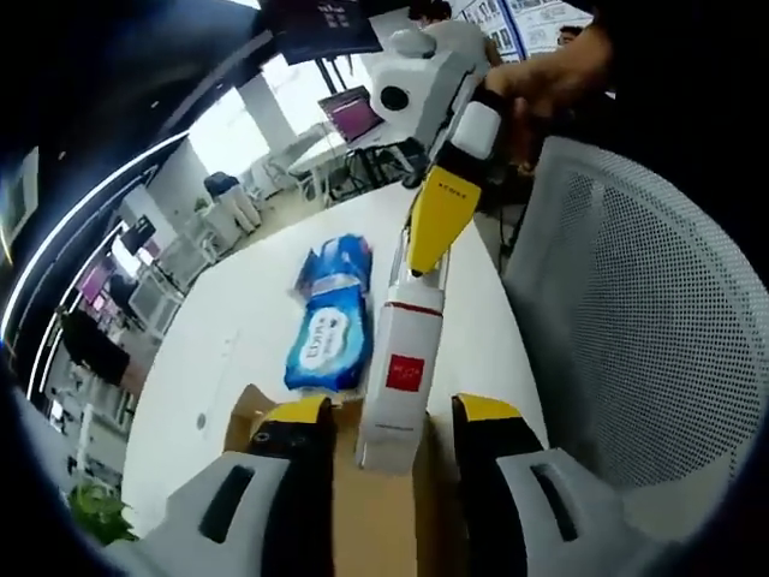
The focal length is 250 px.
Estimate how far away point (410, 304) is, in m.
0.113
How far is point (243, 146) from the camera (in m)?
3.941
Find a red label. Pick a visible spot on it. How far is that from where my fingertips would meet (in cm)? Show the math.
Where the fingertips would meet: pixel (389, 384), depth: about 12.4 cm
Red label: pixel (404, 373), depth: about 10.5 cm
Ahead = object depth - fingertip depth = 10.5 - 12.4 = -1.9 cm
Right of the fingertips: about 0.7 cm
Down from the fingertips: about -1.3 cm
Straight-line distance = sqrt(ahead^2 + right^2 + down^2) = sqrt((-1.9)^2 + 0.7^2 + (-1.3)^2) = 2.4 cm
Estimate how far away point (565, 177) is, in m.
0.203
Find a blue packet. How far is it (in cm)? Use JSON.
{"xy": [329, 354], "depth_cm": 33.8}
